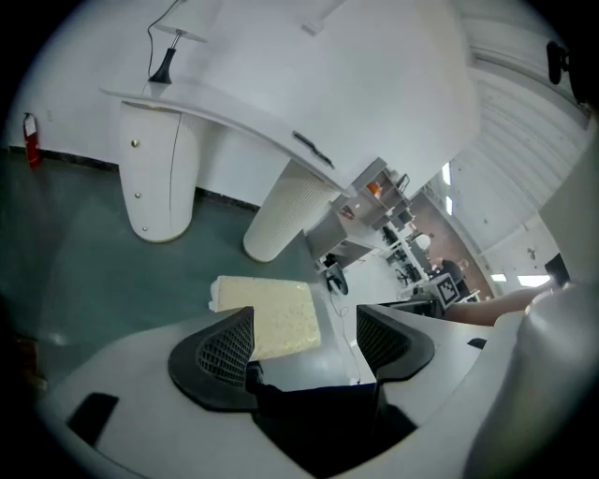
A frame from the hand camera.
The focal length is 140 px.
The distance from the camera to pixel (x=373, y=153) is 103.1 centimeters.
The distance between the lens and pixel (x=340, y=137) is 87.6 centimeters.
The camera sees pixel (x=426, y=171) at a depth of 129.5 centimeters.
Looking at pixel (x=391, y=166) and pixel (x=364, y=199), the camera sits closer to pixel (x=391, y=166).
The estimated depth of pixel (x=366, y=150) from the camera is 99.5 centimeters.
